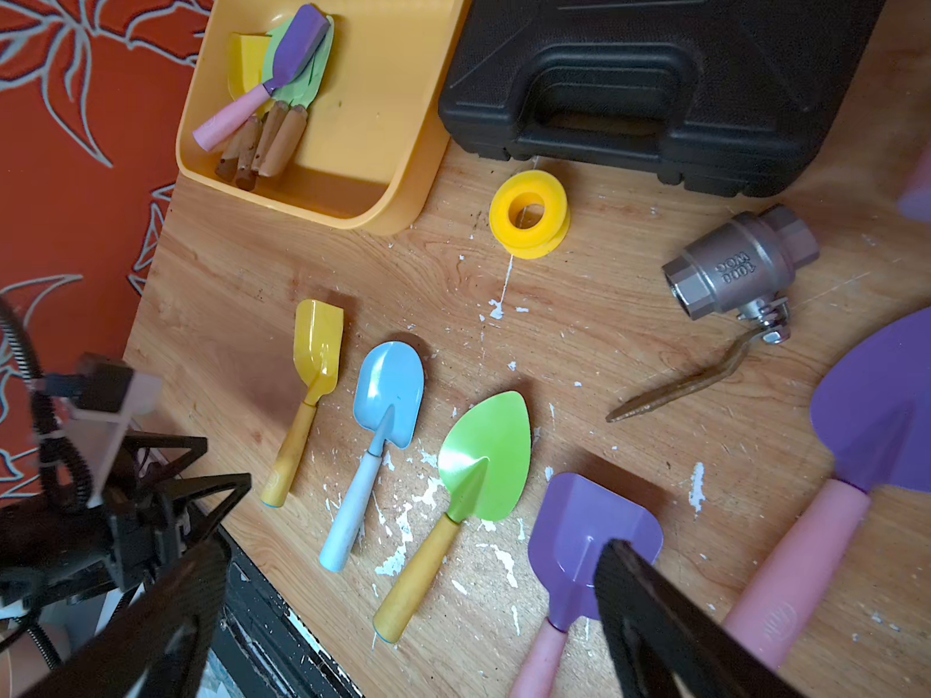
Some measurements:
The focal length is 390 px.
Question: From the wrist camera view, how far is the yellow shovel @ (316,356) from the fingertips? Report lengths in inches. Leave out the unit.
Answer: 13.0

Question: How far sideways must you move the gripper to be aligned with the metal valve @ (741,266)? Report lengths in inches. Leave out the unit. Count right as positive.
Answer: 7.2

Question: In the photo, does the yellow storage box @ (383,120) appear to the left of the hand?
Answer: Yes

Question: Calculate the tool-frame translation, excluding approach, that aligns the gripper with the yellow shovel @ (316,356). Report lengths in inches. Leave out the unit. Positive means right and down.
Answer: -4.0, 4.3

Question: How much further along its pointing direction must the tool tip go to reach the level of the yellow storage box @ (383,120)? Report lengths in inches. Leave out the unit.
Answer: 15.8

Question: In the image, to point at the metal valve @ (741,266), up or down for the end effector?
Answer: up

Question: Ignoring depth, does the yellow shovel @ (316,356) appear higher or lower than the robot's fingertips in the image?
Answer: Higher

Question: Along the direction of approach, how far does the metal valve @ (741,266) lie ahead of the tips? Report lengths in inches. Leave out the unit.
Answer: 5.9

